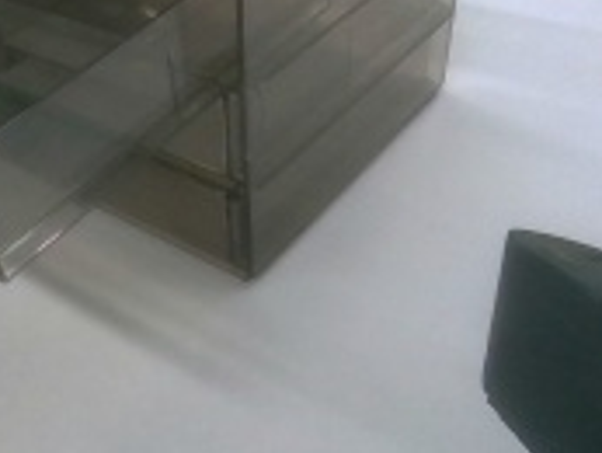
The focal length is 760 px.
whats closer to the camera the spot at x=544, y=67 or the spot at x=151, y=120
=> The spot at x=151, y=120.
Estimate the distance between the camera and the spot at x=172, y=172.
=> 0.231 metres.
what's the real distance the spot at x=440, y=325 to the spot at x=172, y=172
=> 0.090 metres.
